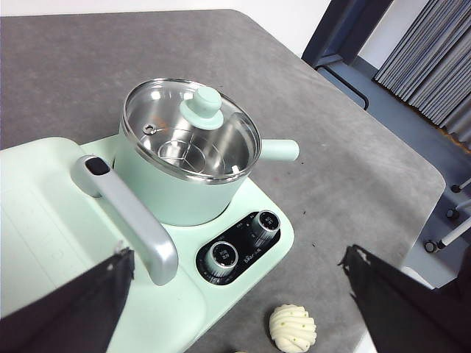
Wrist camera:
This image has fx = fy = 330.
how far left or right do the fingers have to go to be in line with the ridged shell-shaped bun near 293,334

5.9 centimeters right

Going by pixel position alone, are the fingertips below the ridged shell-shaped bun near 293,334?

no

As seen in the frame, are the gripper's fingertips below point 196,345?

no

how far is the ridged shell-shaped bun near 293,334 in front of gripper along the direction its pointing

19.2 centimeters

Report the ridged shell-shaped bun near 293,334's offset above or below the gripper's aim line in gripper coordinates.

23.3 centimeters down

